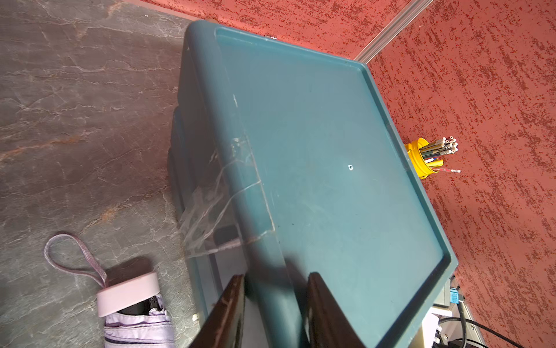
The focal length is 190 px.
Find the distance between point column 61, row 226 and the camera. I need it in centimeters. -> 21.7
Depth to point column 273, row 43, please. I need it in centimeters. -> 14.2
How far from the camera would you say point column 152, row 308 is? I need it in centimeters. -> 21.0
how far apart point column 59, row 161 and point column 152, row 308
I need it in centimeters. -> 19.8
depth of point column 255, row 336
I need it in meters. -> 0.090
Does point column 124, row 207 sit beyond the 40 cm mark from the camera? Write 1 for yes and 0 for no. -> 0
